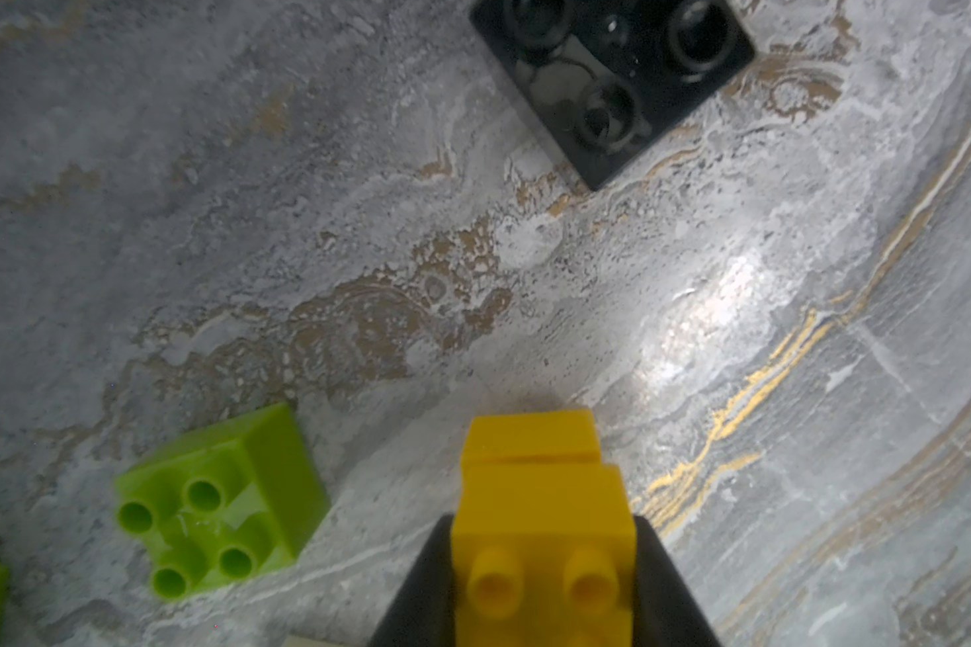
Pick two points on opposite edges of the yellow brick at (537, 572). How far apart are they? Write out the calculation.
Actual size ≈ 3.0 cm
Opposite edges: (455, 575), (633, 570)
Size in the image = √((633 − 455)² + (575 − 570)²) = 178 px
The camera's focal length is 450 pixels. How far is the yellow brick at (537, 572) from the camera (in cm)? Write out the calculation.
Distance = focal length × actual size / size in the image = 450 × 3.0 / 178 = 7.6 cm
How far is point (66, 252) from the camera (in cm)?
10.5
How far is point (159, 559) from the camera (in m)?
0.099
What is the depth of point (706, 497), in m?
0.118
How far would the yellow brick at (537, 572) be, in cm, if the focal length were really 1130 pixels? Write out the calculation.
Distance = focal length × actual size / size in the image = 1130 × 3.0 / 178 = 19.0 cm
